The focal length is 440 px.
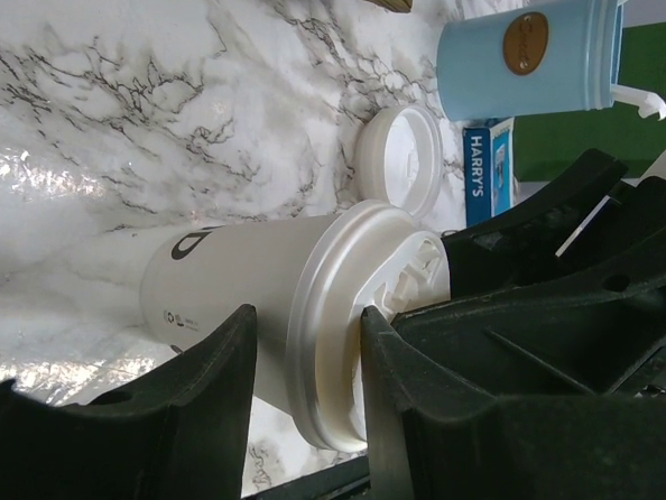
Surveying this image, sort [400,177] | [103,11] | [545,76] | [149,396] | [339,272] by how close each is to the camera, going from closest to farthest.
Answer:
[149,396], [339,272], [103,11], [400,177], [545,76]

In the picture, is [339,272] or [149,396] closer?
[149,396]

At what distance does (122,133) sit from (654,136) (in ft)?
2.299

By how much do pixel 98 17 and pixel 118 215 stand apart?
0.264 ft

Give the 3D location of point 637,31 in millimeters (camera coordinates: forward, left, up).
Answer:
(658, -450, 322)

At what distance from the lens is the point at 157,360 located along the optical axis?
0.211 meters

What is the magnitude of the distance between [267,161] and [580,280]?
0.179m

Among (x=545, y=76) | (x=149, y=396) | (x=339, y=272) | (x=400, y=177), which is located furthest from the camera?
(x=545, y=76)

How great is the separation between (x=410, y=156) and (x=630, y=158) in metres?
0.449

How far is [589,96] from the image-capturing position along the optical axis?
40.8 centimetres

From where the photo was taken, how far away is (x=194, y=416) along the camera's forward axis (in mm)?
73

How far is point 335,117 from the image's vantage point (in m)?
0.319

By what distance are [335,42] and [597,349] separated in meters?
0.255

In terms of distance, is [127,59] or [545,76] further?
[545,76]

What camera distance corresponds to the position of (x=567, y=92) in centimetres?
41.3

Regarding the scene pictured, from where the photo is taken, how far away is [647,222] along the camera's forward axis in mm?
176

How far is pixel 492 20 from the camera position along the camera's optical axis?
43.8 cm

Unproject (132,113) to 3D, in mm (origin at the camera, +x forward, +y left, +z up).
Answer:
(192, 88, 60)

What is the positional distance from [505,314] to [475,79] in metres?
0.359

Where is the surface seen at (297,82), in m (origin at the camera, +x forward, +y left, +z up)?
(0.282, 0.023, 0.107)

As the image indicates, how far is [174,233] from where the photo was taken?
0.702 ft

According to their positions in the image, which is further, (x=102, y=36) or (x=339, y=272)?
(x=102, y=36)

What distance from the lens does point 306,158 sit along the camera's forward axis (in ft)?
0.969
